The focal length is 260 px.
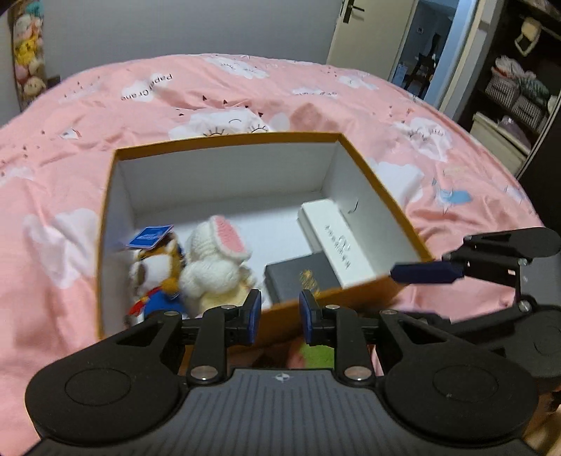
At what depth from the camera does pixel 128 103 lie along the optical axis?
552 mm

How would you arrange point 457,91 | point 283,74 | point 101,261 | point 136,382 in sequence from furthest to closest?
point 457,91, point 283,74, point 101,261, point 136,382

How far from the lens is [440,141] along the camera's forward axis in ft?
1.941

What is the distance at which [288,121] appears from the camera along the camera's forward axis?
0.474 m

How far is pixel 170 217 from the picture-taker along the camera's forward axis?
34.1 centimetres

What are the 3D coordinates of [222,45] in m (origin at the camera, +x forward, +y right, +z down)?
(1.570, -0.447, -1.433)

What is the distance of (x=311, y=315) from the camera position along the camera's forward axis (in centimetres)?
11.4

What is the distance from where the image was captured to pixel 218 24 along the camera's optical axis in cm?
142.5

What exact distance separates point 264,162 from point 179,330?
0.286 meters

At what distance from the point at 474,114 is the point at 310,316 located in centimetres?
241.1

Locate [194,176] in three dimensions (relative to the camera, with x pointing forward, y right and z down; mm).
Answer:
(320, -113, -74)

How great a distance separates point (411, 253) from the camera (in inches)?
10.13

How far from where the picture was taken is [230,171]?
334 millimetres

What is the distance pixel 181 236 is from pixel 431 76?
483.6 centimetres

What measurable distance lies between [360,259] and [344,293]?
0.443 feet

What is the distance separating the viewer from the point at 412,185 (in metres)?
0.385

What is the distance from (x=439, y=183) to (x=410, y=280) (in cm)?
36.5

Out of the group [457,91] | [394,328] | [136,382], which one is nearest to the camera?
[136,382]

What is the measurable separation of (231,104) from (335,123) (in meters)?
0.284

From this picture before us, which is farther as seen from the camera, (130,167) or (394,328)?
(130,167)

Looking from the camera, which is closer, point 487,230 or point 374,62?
point 487,230

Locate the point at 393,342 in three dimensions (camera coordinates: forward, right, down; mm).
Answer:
(74, 36, 35)

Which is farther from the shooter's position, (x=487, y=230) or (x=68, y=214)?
(x=487, y=230)
